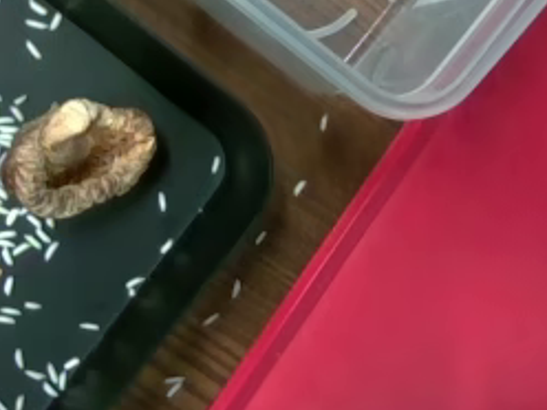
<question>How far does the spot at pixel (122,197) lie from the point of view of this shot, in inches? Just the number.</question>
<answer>9.8</answer>
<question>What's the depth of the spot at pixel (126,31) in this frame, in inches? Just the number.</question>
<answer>9.2</answer>
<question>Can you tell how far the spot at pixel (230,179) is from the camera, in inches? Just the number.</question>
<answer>10.0</answer>
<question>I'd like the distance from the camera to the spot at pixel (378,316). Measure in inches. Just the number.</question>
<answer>10.6</answer>
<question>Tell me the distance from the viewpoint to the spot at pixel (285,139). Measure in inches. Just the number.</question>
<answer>10.2</answer>
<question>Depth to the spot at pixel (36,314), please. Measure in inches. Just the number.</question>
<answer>9.8</answer>
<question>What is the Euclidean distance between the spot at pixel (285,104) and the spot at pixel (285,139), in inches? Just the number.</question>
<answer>0.5</answer>
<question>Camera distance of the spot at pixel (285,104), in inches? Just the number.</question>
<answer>10.2</answer>
